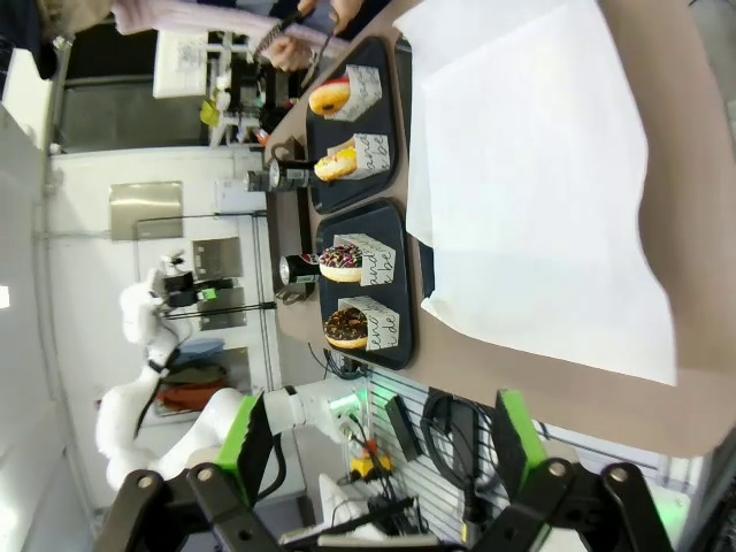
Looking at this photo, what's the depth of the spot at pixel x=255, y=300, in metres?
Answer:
~4.419 metres
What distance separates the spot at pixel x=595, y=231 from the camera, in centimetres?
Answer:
~32.1 centimetres
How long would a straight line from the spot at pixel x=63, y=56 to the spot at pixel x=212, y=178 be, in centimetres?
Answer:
~240.2 centimetres
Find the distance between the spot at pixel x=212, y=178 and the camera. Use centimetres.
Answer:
~416.1 centimetres
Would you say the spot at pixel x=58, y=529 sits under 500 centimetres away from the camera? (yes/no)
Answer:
Yes
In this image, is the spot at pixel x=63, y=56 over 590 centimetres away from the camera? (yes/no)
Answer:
No
